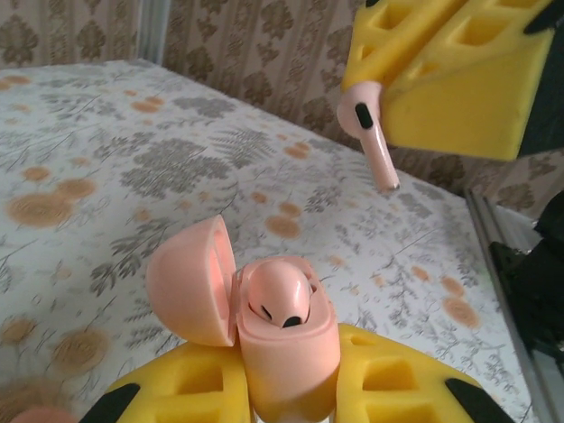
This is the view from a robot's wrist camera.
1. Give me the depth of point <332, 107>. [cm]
71.2
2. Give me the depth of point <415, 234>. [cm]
46.4
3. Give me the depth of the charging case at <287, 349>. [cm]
6.3
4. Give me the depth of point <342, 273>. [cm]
34.5
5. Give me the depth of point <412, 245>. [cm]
43.8
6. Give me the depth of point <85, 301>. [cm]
23.3
